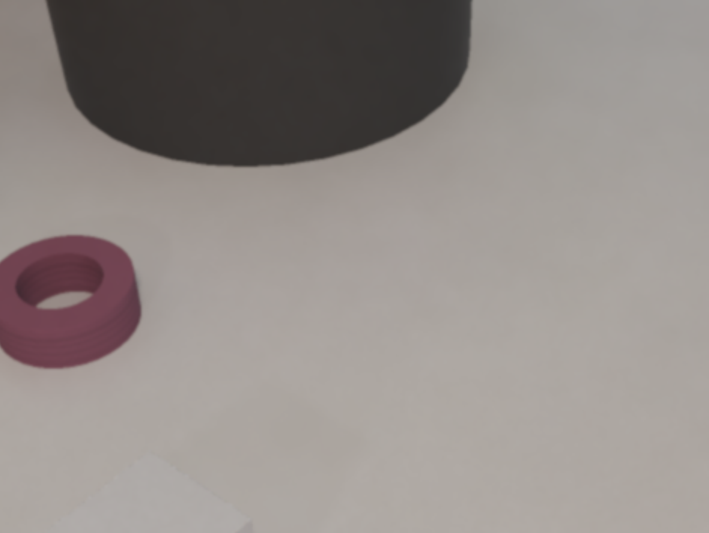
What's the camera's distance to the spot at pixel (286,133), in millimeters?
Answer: 580mm
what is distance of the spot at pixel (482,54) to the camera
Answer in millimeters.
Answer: 655mm
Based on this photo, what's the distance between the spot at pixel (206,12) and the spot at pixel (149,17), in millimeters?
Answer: 25mm
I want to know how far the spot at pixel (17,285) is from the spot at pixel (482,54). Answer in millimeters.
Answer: 260mm
